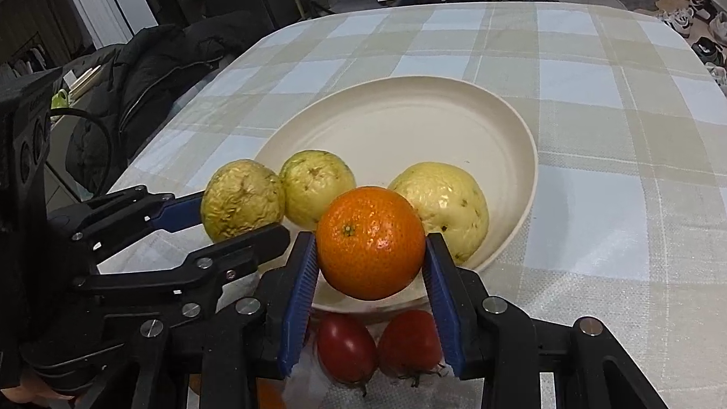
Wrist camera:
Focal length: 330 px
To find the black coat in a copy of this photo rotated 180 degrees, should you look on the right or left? right
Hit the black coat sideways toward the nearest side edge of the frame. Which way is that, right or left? left
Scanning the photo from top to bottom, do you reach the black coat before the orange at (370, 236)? yes
